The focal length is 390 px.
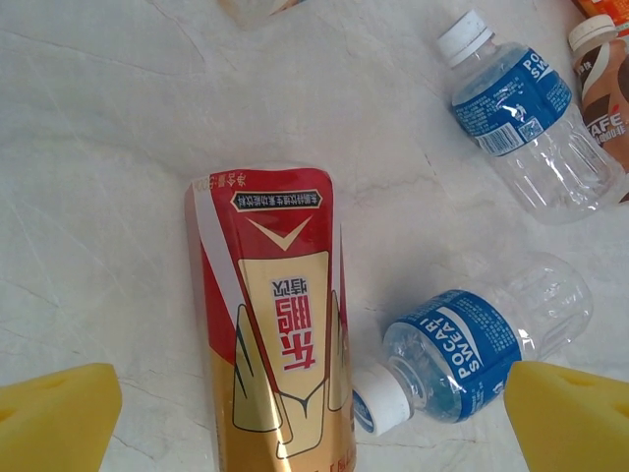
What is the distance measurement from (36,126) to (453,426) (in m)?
0.303

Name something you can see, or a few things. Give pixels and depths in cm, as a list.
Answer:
- red-and-gold plastic bottle (280, 335): 15.2 cm
- blue-labelled bottle (472, 339): 19.9 cm

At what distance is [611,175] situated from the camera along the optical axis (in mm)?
262

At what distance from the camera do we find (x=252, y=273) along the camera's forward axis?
0.150 m

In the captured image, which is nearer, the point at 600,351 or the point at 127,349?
the point at 127,349

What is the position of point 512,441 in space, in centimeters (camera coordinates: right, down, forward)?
(15.0, 15.0, 28.2)

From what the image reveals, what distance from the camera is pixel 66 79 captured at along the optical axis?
188 mm

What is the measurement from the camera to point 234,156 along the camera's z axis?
0.716 ft

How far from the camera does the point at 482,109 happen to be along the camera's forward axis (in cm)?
25.2

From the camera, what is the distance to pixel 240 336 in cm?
15.0

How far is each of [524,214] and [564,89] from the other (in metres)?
0.101

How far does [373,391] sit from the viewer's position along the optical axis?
0.631ft

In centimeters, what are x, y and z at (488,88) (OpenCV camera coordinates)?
(11.5, -9.5, 24.4)

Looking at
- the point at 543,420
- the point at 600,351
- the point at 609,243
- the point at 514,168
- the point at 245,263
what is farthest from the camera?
the point at 609,243

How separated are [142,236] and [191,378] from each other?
7.7 cm

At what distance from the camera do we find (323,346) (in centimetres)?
15.8

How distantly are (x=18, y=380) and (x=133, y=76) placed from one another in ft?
0.508

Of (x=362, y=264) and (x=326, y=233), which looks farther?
(x=362, y=264)
